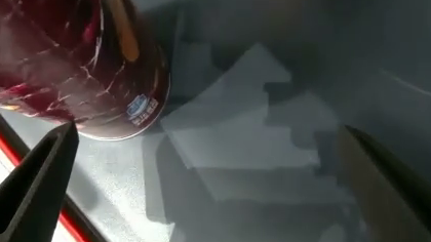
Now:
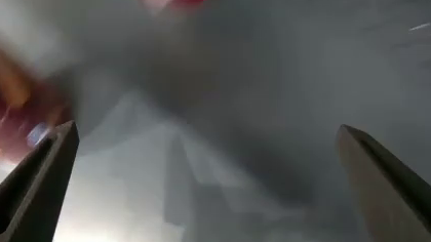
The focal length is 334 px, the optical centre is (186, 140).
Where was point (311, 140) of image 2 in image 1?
out of view
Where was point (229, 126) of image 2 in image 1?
[357, 93]
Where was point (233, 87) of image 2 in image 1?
[370, 39]
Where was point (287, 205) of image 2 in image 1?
hidden
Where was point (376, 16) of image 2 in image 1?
out of view
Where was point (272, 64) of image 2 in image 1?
[430, 11]
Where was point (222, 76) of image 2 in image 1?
[356, 21]
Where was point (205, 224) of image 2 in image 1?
[309, 217]
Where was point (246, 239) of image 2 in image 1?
out of view
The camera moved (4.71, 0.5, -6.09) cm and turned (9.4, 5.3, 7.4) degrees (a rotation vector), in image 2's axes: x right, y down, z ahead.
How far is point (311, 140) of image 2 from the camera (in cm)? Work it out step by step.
Match in image 1: out of view, so can't triangulate
Estimated depth: about 26.9 cm
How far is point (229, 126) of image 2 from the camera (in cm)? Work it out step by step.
Match in image 1: (357, 93)
Lens distortion: small
With the camera's turn undone = (357, 93) rotated by (-9.4, -5.3, -7.4) degrees = (314, 130)
Parallax in x = 314 - 229 = 85 px
Pixels from centre = 314 - 186 = 128 px
Depth = (focal length * move right - pixels from centre * move ahead) / parallax = (334 * 4.71 - 128 * (-6.09)) / 85 = (1573.14 - (-779.52)) / 85 = 2352.66 / 85 = 27.7 cm
